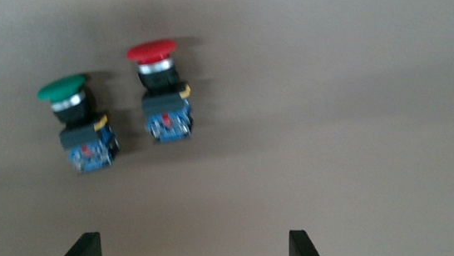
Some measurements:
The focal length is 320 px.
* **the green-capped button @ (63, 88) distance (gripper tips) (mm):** 165
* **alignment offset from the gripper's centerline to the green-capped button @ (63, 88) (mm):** left by 109; up by 73
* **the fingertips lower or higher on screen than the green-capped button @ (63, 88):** lower
